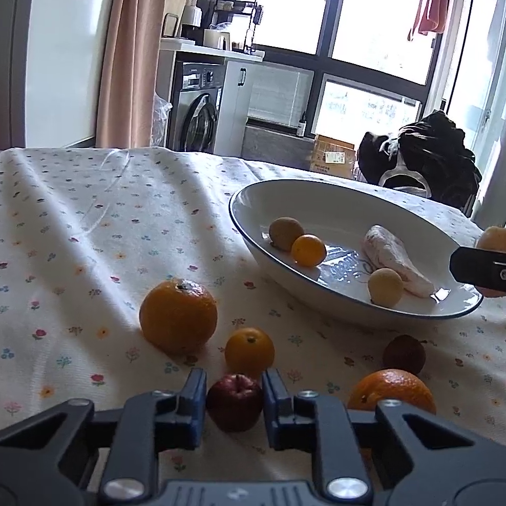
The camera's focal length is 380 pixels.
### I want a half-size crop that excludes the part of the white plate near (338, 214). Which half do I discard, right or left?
right

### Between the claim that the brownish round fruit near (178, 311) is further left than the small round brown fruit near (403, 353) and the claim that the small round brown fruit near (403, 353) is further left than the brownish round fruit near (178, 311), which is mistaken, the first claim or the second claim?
the second claim

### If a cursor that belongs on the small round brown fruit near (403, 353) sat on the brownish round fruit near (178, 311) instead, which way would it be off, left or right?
left

